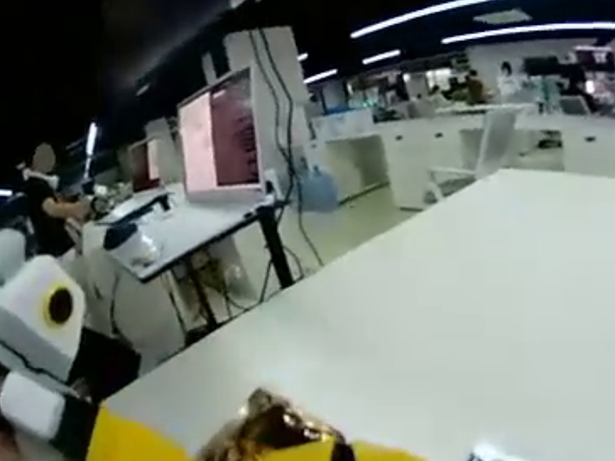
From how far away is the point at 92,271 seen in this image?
66.62 inches

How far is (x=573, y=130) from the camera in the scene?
5.464 feet

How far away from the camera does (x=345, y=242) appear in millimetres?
2700

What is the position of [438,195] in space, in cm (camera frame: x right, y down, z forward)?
(70.7, -20.9, 184.5)

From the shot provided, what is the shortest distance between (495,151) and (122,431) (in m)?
1.967

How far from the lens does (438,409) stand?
260 millimetres

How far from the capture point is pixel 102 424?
109 millimetres

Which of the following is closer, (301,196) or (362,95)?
(301,196)

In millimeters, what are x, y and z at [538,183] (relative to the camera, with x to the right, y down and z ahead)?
(595, -147, 785)

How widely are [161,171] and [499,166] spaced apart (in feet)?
5.493

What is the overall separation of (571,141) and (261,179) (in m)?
2.068

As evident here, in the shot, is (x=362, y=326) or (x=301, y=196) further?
(x=301, y=196)

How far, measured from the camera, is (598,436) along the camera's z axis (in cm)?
16.7

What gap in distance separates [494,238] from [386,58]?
196.73 inches

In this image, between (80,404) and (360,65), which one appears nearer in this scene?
(80,404)

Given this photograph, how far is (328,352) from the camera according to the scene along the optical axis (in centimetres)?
38.7

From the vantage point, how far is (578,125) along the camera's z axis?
181.8cm

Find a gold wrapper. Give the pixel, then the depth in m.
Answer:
(252, 433), 0.119 m
